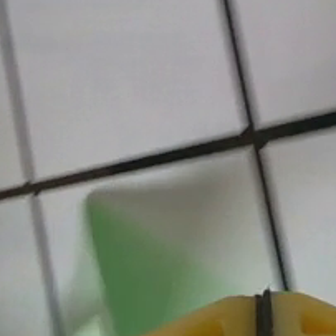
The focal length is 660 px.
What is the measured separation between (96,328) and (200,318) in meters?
0.12

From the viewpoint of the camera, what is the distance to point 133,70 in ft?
0.57

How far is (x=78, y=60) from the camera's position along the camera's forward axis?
19.1 centimetres

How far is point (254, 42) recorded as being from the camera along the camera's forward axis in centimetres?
14.0

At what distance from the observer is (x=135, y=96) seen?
17.4cm

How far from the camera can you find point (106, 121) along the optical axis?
18.5 cm

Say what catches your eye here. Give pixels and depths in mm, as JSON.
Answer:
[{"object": "green paper", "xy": [158, 245], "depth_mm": 176}]

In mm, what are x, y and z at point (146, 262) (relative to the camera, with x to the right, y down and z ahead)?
(-5, 25, 181)

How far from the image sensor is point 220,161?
153 mm

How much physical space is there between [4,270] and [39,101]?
6.7 centimetres

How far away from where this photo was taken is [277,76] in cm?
13.7

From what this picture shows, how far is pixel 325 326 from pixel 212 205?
79 millimetres

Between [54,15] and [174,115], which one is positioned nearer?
[174,115]

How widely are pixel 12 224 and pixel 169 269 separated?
0.08 meters

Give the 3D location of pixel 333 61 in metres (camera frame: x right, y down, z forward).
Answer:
(0.033, -0.021, 0.125)

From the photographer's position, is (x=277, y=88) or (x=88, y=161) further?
(x=88, y=161)

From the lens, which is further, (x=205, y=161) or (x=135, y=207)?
(x=135, y=207)

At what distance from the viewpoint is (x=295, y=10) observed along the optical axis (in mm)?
130
